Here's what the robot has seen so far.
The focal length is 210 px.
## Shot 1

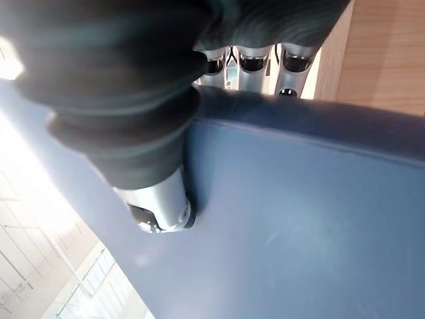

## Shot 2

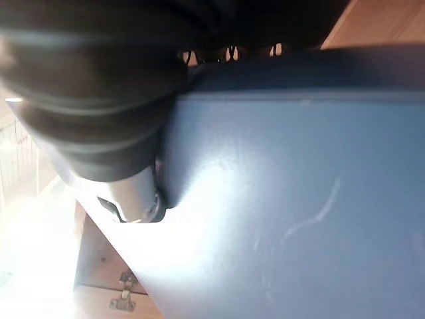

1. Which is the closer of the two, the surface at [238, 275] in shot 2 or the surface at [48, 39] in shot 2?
surface at [48, 39] in shot 2
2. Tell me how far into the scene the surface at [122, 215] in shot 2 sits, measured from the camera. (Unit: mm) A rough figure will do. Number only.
87
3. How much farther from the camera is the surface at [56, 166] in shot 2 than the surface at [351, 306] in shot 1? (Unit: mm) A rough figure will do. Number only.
22
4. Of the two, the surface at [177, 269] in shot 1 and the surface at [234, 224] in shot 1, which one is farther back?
surface at [177, 269] in shot 1
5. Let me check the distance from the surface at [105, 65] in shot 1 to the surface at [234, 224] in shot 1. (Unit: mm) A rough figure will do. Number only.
75
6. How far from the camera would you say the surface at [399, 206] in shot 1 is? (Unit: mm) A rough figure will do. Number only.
61
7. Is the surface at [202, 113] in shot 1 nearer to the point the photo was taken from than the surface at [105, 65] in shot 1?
no
